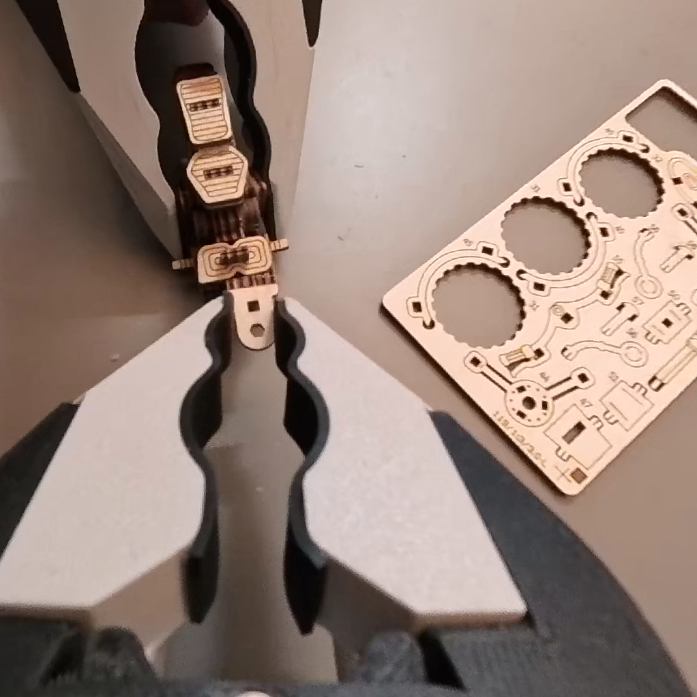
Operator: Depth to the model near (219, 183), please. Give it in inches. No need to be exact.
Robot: 7 in
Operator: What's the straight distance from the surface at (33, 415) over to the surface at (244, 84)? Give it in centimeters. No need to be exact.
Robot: 13 cm
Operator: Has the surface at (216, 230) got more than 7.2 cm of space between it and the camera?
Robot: yes
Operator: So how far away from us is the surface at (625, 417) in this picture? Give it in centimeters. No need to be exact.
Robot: 20 cm
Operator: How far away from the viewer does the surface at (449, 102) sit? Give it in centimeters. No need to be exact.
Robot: 25 cm
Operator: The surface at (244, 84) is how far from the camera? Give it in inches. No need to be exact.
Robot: 7 in
